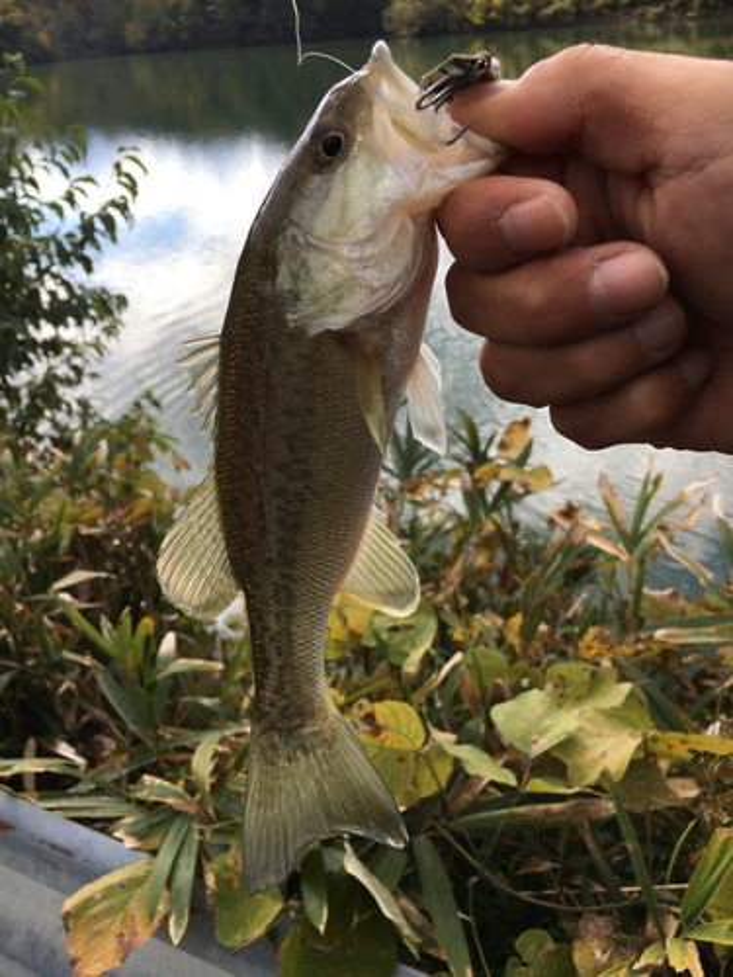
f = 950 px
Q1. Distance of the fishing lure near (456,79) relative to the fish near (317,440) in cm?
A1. 9.7 cm

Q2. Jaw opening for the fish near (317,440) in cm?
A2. 6.6 cm

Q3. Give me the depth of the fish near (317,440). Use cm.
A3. 25.3 cm

